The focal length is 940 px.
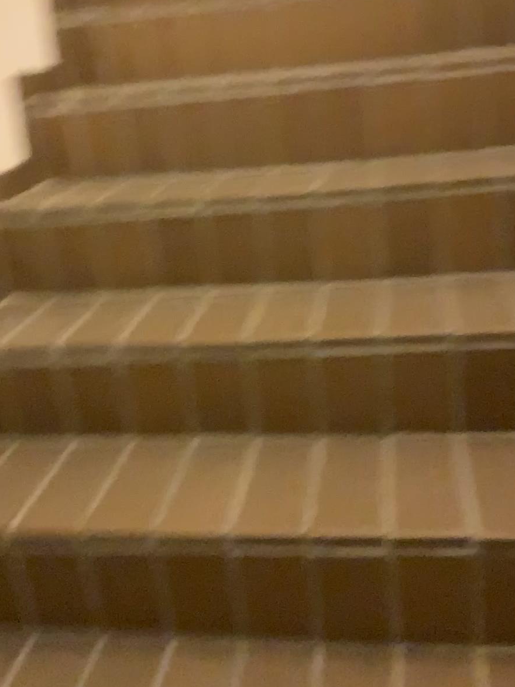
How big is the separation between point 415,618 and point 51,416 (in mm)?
682

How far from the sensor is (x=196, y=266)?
5.78 feet

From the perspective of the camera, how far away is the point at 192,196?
1757 millimetres

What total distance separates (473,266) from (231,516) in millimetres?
666

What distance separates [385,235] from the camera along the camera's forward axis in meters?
1.70

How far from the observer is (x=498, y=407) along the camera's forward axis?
1488mm

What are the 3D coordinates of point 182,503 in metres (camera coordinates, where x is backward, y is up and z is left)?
(-1.39, -0.23, 0.11)

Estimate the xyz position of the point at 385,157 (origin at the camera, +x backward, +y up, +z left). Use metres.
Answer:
(-1.89, 0.37, -0.26)

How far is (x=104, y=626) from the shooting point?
1.38 meters

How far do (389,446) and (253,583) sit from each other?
307mm

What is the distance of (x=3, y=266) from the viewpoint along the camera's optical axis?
1789 millimetres

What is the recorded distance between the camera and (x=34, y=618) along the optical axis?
1393 millimetres

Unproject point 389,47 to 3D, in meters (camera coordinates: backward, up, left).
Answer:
(-2.04, 0.65, -0.29)

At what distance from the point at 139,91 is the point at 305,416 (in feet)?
2.84

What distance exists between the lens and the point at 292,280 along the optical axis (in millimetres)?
1742

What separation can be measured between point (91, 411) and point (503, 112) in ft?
3.25

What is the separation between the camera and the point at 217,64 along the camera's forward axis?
2159 mm
